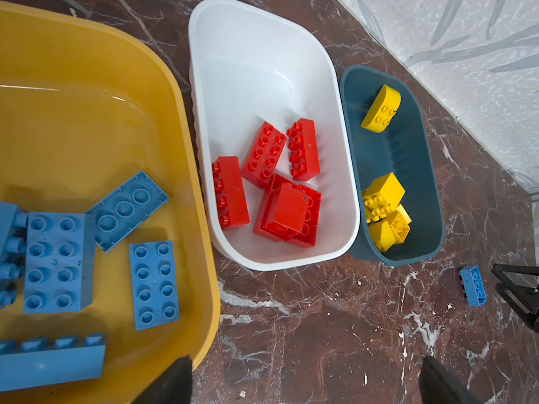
Input: Quick check: fingertips to the yellow tub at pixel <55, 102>, along the approach axis, how far, in mm? Leave out the unit.
Output: 176
Input: The yellow tub is the target. How far do I shift sideways and vertically to align, in mm?
Output: 201 to the left and 72 up
Input: Determine the axial distance between the fingertips and the blue brick at pixel <44, 362>. In mm, please. Leave out the unit.
Output: 55
Input: Horizontal alignment with the blue brick at pixel <44, 362> requires moving which way, left or right?
Output: left
